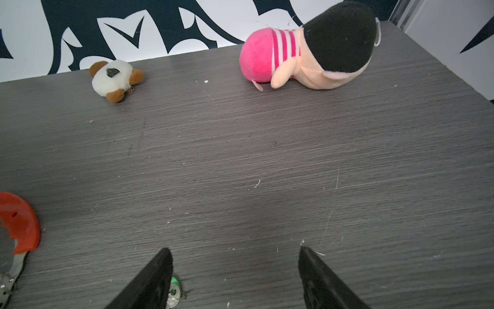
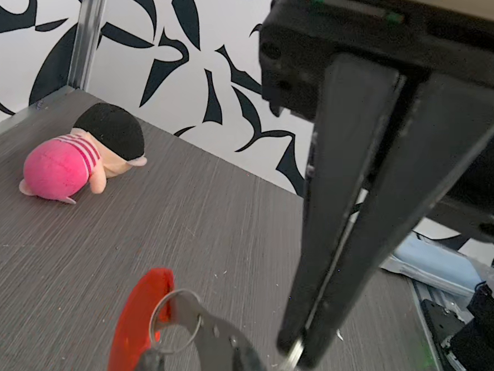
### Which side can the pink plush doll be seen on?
left

